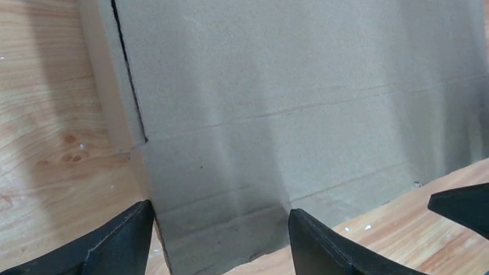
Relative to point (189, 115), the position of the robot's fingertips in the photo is lower.
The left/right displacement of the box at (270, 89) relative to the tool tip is 2.2 cm to the right.
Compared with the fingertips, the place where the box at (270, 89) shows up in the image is higher.
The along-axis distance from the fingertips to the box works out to 4.4 cm.
